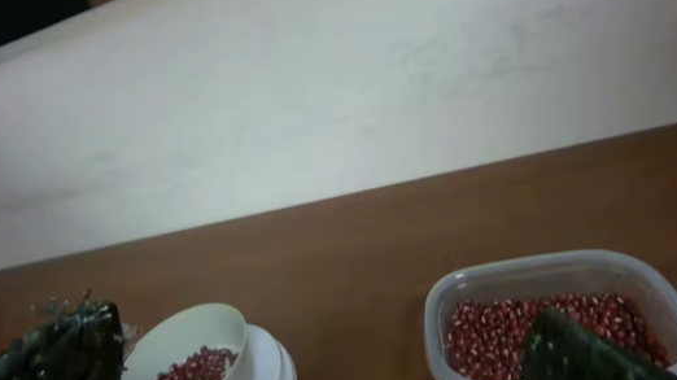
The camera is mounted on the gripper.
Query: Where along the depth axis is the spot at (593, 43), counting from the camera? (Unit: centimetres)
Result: 53.8 cm
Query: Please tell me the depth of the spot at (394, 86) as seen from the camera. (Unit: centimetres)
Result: 59.7 cm
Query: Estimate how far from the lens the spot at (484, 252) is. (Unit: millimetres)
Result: 474 mm
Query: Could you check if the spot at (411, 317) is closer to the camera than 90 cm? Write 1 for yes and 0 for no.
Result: 1
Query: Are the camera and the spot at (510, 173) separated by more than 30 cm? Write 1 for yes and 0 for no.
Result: 1
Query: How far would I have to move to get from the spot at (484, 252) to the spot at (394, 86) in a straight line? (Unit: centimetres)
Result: 26.3 cm
